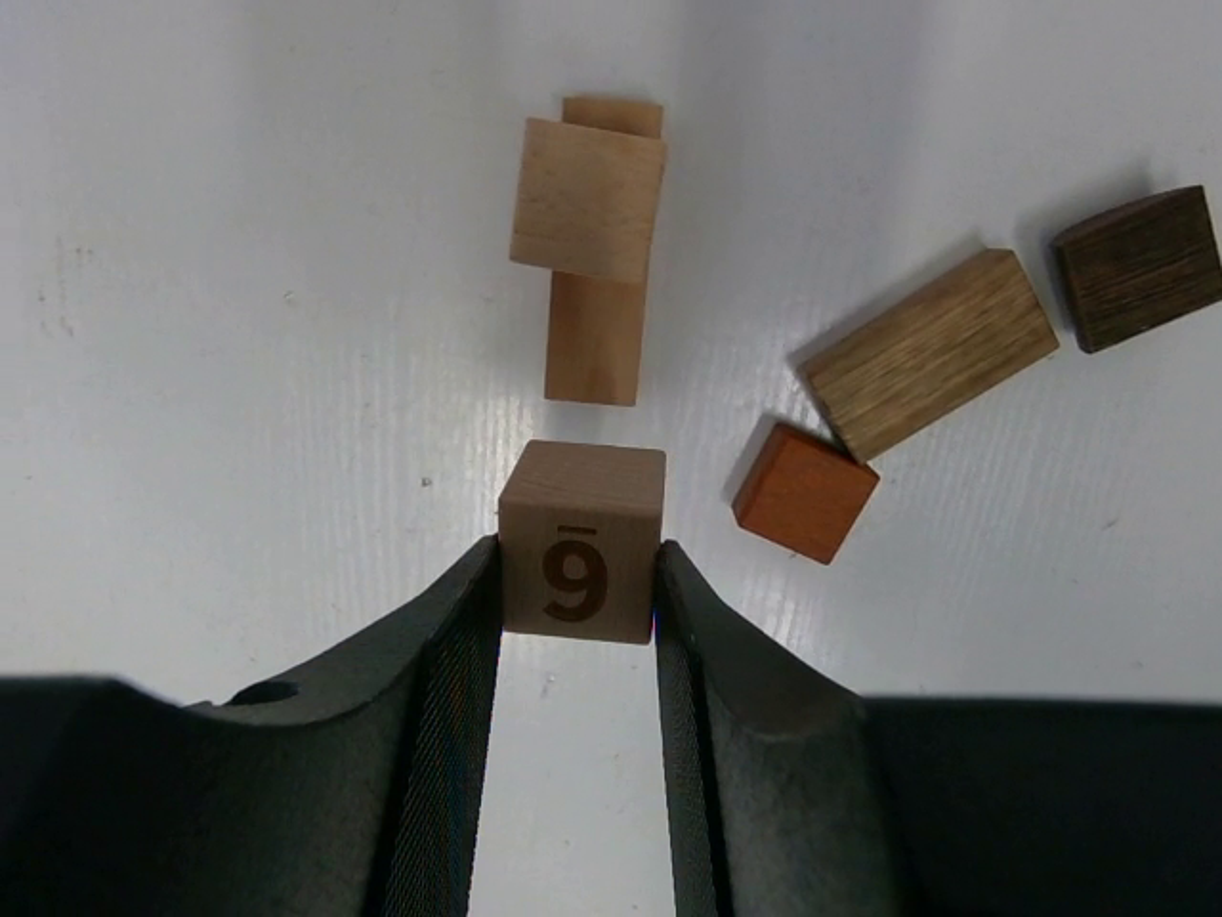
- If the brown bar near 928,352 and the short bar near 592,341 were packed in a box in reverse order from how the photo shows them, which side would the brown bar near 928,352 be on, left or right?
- Left.
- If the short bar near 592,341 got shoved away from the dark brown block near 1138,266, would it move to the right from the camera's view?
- No.
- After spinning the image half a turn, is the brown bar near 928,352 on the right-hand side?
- No.
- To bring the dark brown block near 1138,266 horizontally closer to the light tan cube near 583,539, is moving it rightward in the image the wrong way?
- Yes.
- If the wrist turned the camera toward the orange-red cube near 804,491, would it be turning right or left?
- Right.
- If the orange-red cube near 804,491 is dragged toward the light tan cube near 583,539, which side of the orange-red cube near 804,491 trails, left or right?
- Right.
